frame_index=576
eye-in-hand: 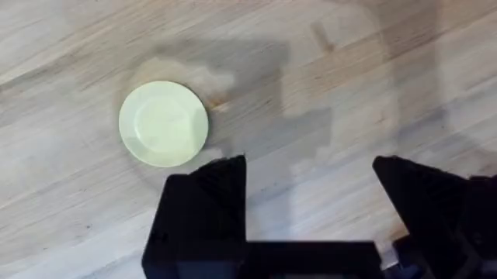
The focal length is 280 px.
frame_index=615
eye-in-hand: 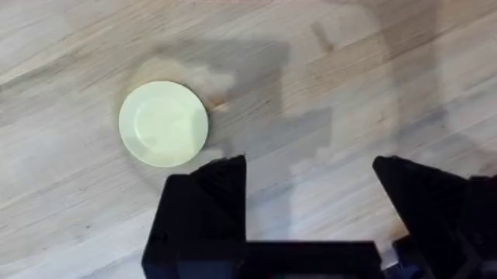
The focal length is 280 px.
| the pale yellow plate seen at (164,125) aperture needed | 11.7 centimetres |
